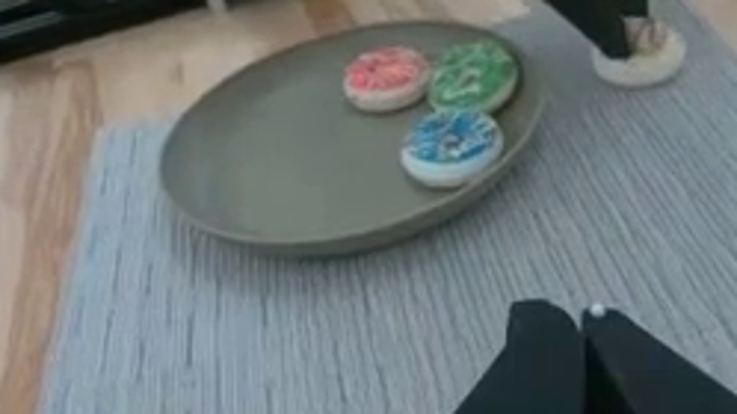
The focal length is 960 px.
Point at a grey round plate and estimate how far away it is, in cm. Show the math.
Position in the image: (282, 170)
Opposite edges: (172, 201), (540, 79)
Span in the image = √((540 − 172)² + (201 − 79)²) = 388 px
Physical span ≈ 19.7 cm
Distance from the camera = focal length × physical span ÷ span in the image = 960 × 19.7 ÷ 388 = 48.7 cm
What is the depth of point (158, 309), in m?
0.428
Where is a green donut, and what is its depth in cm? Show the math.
Position in the image: (472, 78)
Opposite edges: (430, 76), (516, 76)
Span in the image = 516 − 430 = 86 px
Physical span ≈ 4.6 cm
Distance from the camera = focal length × physical span ÷ span in the image = 960 × 4.6 ÷ 86 = 51.3 cm
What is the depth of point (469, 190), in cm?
43.7
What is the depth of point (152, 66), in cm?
62.9
